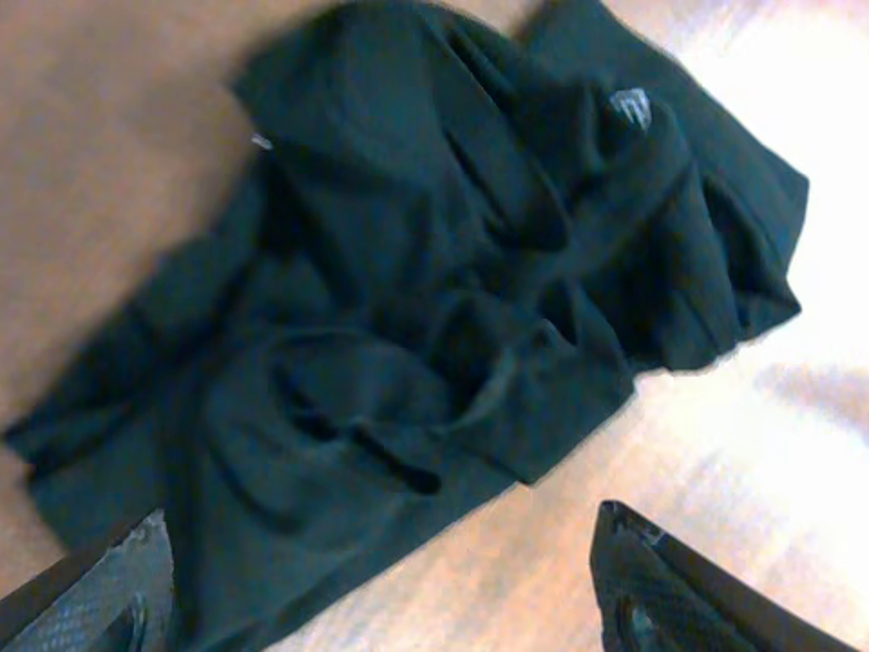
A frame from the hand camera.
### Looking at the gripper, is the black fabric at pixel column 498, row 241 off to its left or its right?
Right for the black fabric at pixel column 498, row 241.

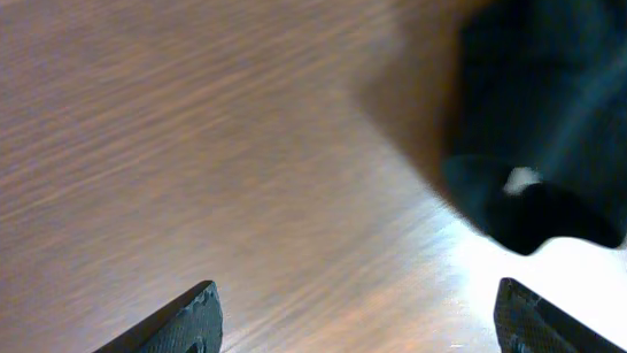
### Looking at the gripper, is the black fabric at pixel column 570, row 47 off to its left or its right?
Right for the black fabric at pixel column 570, row 47.

